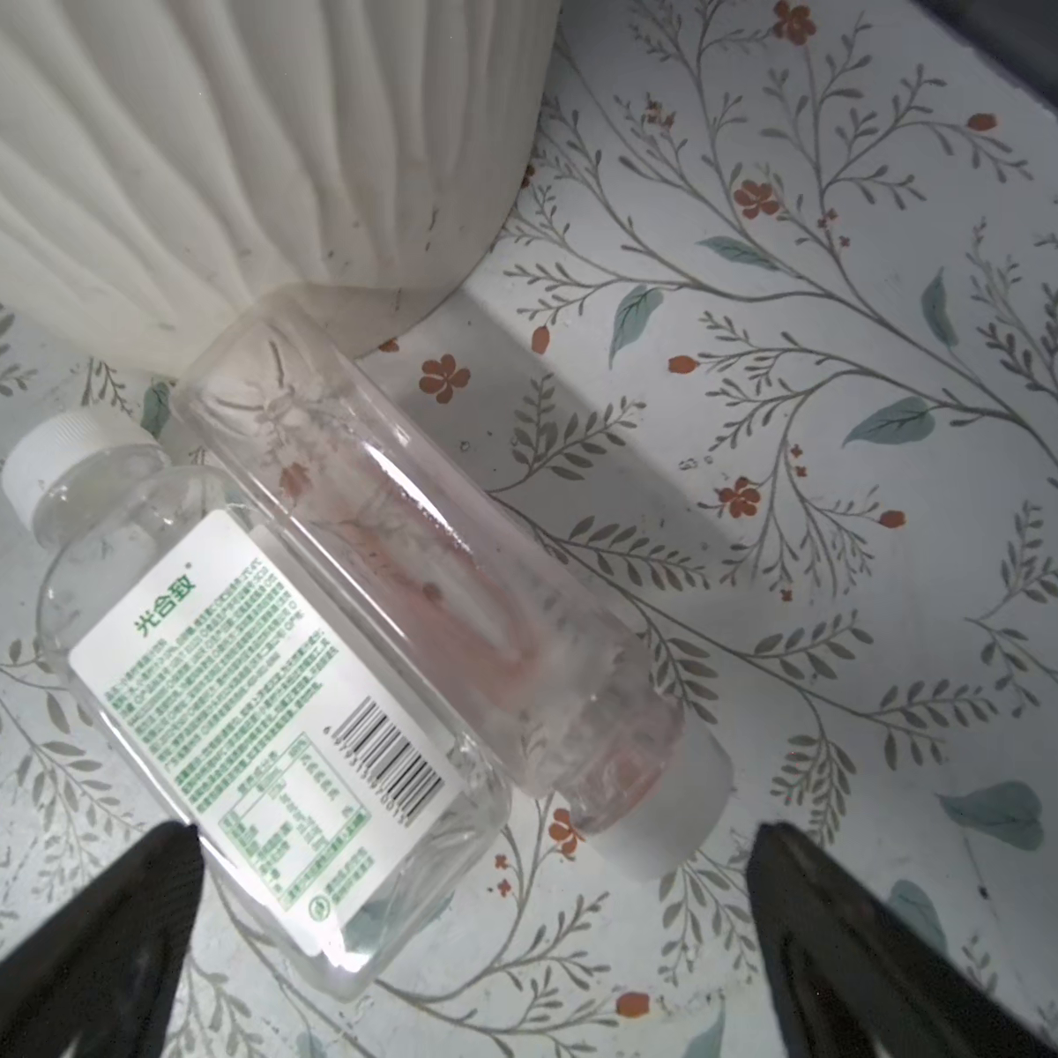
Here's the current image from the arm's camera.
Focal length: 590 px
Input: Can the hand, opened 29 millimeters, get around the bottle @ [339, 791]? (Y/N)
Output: N
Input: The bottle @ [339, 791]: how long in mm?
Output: approximately 160 millimeters
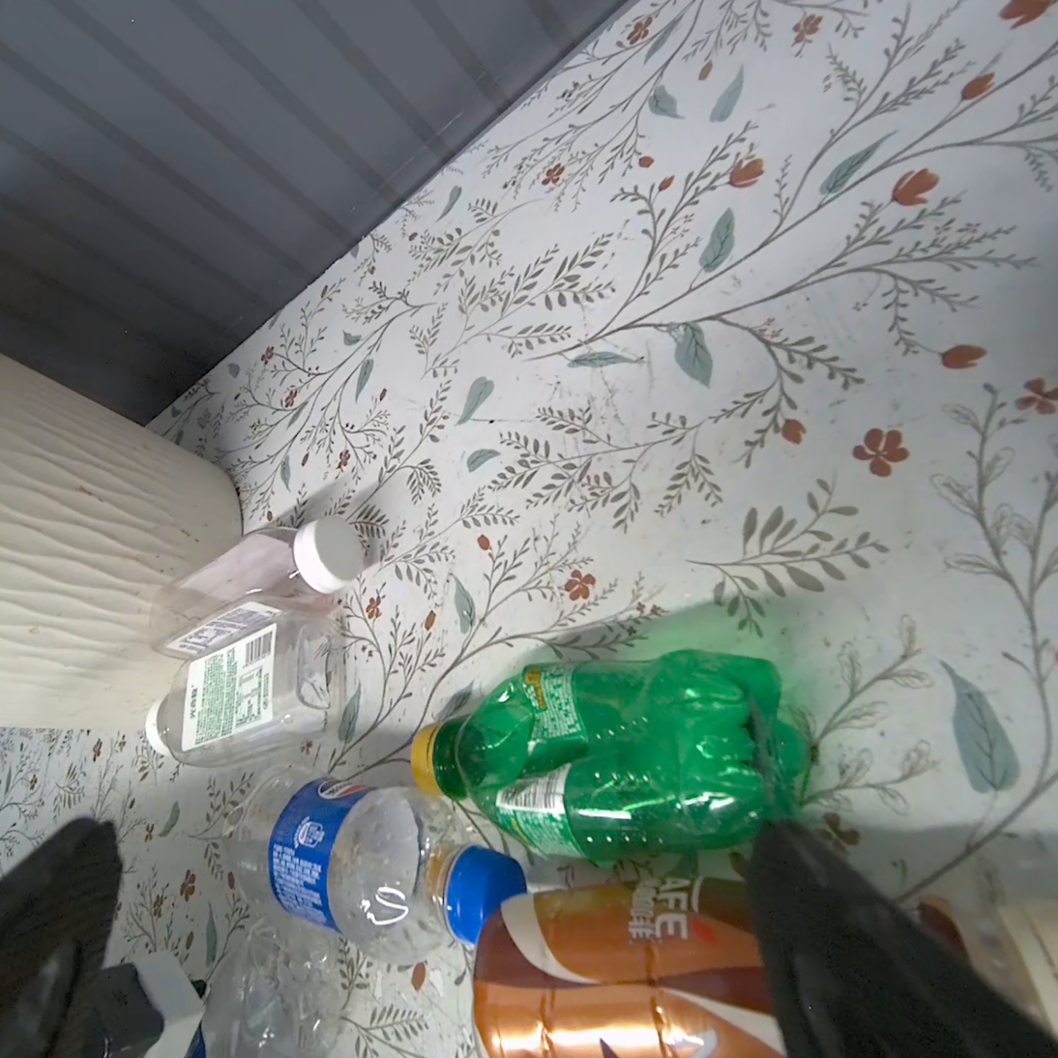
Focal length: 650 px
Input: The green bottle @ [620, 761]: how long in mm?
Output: approximately 157 millimeters
